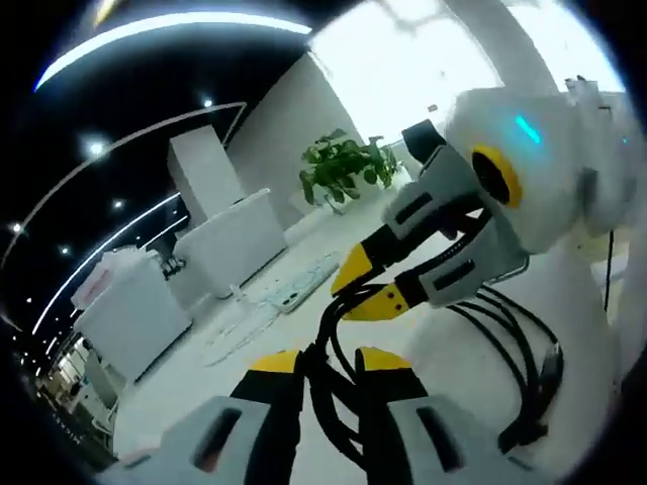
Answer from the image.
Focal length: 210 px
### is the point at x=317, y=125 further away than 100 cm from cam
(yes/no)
yes

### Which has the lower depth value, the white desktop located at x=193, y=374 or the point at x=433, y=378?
the point at x=433, y=378

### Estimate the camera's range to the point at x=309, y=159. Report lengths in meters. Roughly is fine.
0.84 m

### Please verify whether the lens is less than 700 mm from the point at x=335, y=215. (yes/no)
no

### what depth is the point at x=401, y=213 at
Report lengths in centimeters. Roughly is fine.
13 cm

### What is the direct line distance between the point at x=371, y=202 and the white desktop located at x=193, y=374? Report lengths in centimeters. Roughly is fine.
77 cm

